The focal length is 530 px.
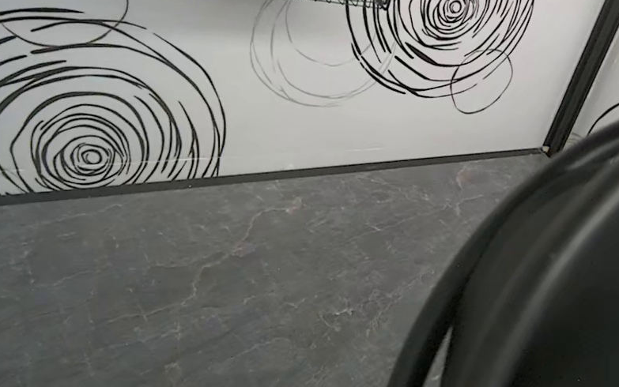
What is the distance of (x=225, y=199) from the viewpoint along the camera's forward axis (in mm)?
722

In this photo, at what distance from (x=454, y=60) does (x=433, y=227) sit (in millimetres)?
253

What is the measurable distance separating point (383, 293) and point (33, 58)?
1.465ft

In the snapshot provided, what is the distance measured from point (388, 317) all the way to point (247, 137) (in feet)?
1.027

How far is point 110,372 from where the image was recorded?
1.780 ft

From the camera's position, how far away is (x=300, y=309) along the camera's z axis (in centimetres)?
60.9

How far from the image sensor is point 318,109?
777mm

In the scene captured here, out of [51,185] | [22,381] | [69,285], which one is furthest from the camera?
[51,185]

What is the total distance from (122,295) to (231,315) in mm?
105

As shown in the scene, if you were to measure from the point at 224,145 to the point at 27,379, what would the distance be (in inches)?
13.09

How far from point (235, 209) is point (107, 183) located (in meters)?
0.165

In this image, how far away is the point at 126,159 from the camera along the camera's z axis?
0.742m

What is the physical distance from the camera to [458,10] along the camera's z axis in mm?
736

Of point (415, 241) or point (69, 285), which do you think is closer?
point (69, 285)

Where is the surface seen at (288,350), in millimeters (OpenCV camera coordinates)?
(-13, 144, 571)

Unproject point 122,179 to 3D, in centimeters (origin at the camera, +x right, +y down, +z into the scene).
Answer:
(-22.2, -2.2, 75.5)

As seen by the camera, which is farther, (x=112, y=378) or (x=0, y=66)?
(x=0, y=66)

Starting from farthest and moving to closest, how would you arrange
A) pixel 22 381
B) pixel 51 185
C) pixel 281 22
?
pixel 51 185 > pixel 281 22 > pixel 22 381

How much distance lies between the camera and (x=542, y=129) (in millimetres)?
936

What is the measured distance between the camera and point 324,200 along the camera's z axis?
0.745 m

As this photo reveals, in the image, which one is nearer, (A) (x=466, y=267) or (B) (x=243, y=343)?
(A) (x=466, y=267)

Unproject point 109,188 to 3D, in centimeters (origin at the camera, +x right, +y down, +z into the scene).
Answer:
(-23.1, -1.1, 73.8)

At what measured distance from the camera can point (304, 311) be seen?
0.607 meters
